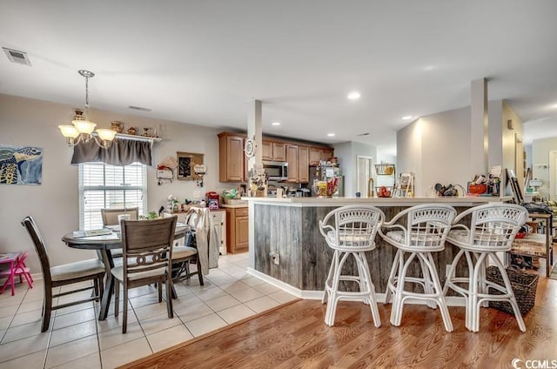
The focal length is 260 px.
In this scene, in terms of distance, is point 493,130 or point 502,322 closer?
point 502,322

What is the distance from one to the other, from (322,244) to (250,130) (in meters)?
1.98

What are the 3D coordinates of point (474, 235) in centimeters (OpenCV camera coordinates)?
(169, 44, 221)

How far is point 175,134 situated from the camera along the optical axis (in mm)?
4727

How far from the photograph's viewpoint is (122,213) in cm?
346

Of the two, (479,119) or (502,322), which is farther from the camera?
(479,119)

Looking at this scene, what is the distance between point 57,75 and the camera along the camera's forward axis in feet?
9.11

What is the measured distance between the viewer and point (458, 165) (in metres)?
4.00

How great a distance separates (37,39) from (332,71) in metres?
2.64

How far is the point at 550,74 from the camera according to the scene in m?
2.83

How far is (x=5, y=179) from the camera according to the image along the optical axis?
336cm

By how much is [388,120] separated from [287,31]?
3.32 metres

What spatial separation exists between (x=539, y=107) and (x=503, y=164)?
4.29ft

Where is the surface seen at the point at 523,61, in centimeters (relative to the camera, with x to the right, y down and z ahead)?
(241, -121, 252)

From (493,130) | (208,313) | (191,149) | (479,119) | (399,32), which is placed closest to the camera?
(399,32)

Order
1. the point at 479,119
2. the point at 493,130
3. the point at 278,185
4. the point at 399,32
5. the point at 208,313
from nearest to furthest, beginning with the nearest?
the point at 399,32, the point at 208,313, the point at 479,119, the point at 493,130, the point at 278,185

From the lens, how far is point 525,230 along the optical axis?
12.3 ft

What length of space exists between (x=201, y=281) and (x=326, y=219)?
1.84 meters

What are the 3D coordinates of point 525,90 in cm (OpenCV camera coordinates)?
(316, -120, 329)

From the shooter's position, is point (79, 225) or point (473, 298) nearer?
point (473, 298)

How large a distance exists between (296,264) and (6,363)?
94.3 inches

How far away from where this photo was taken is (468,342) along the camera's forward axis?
6.52 ft

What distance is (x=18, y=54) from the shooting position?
2.34 metres
